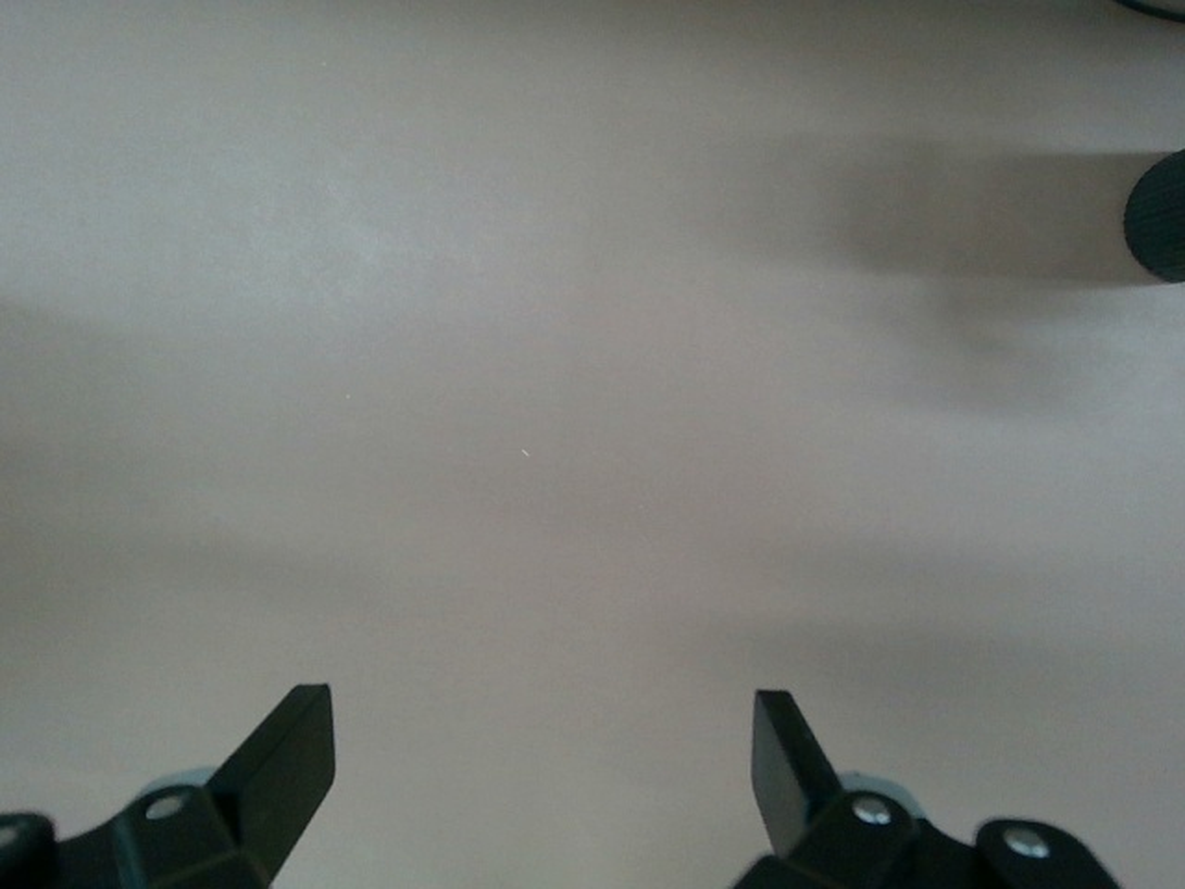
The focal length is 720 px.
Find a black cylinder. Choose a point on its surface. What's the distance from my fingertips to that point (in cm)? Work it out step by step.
Where the fingertips would meet: at (550, 708), depth ≈ 16.4 cm
Black cylinder: at (1154, 217), depth ≈ 50.2 cm
Ahead = object depth − fingertip depth = 50.2 − 16.4 = 33.8 cm
Right of the fingertips ≈ 40.5 cm
Down from the fingertips ≈ -22.2 cm
Distance = √(ahead² + right² + down²) = √(33.8² + 40.5² + (-22.2)²) = 57.2 cm
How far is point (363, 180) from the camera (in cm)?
55.8
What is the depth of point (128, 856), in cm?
9.7
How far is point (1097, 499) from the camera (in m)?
0.561
